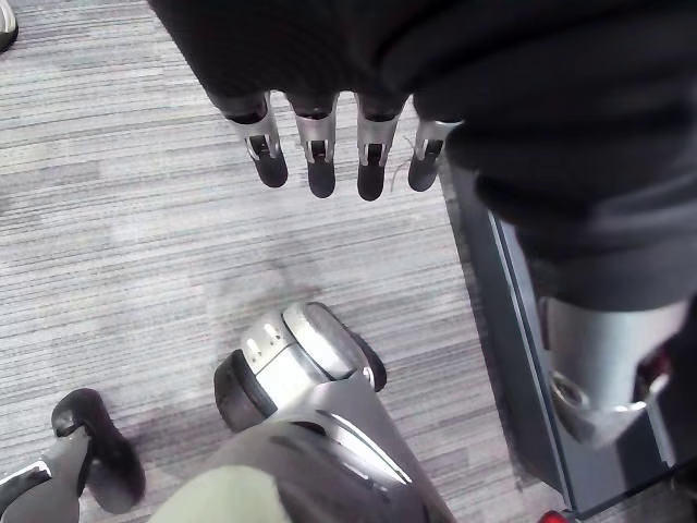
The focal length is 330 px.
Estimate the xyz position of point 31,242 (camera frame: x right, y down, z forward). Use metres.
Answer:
(-0.499, -0.043, 0.501)

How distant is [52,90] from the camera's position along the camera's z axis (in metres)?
0.53

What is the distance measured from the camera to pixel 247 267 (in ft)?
1.81

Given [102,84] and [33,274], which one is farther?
[102,84]

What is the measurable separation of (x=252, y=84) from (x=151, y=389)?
1.838ft

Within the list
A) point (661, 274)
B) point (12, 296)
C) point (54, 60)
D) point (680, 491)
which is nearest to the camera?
point (661, 274)

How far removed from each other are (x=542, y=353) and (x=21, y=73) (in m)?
0.92

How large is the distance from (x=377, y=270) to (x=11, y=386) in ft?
1.89

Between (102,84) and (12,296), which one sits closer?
(12,296)

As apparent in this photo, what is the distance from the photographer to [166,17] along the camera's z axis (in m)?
0.07

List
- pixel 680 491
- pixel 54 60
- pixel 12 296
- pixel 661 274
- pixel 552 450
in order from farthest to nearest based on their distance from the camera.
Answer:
pixel 680 491 → pixel 54 60 → pixel 12 296 → pixel 552 450 → pixel 661 274

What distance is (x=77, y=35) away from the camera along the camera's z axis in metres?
0.54

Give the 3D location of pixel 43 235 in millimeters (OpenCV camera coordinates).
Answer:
(-484, -53, 505)

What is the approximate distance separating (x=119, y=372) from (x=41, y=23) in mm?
591

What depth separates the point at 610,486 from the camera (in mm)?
450

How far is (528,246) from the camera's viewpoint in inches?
3.03

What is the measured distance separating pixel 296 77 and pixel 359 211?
1.693ft

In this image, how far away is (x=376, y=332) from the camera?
56.9cm

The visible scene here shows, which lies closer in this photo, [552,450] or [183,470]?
[552,450]

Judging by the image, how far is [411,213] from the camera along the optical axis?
1.995ft

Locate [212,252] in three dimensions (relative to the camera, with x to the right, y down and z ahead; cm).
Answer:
(-24.0, -3.0, 54.5)

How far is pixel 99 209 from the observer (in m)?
0.52

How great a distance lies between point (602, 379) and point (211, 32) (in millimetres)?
121
